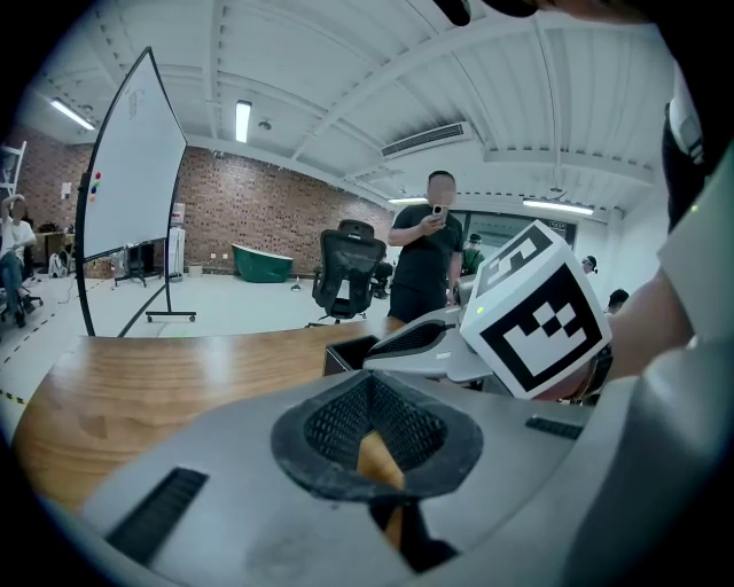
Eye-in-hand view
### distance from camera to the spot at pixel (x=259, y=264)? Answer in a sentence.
The camera is separated from the spot at pixel (x=259, y=264) by 3.089 m.

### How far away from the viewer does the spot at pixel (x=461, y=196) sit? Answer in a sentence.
The depth of the spot at pixel (x=461, y=196) is 4.102 m.

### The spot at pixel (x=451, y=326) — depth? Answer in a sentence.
The depth of the spot at pixel (x=451, y=326) is 0.147 m.

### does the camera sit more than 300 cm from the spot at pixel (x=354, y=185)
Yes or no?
Yes

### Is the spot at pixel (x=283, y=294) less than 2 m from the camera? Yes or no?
No

